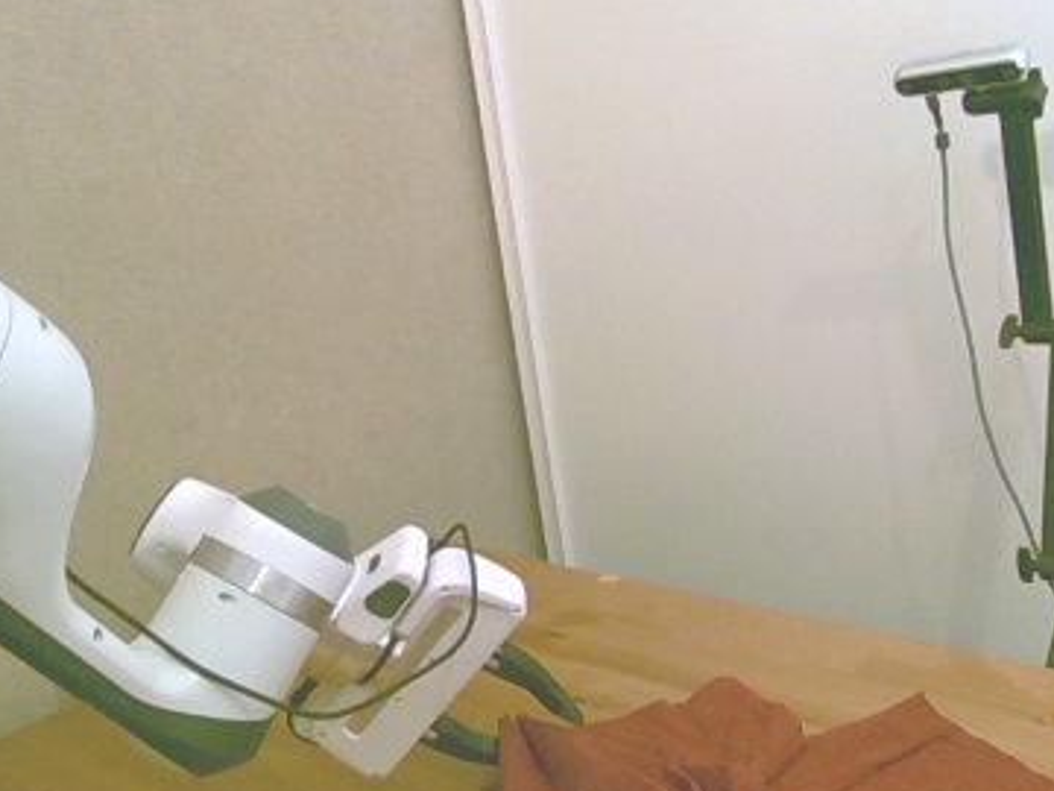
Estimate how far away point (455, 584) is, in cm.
81.2
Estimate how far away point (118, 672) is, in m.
0.638
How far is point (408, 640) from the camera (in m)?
0.837
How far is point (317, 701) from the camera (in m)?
0.872
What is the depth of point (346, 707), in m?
0.859
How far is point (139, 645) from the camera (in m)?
0.695
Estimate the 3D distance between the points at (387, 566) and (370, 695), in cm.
11.2
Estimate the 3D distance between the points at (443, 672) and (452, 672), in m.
0.006
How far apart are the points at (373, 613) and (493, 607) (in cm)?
8.5
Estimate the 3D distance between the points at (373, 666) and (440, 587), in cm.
8.4
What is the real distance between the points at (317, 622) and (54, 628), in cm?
16.5
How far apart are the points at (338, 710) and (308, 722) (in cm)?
3.7
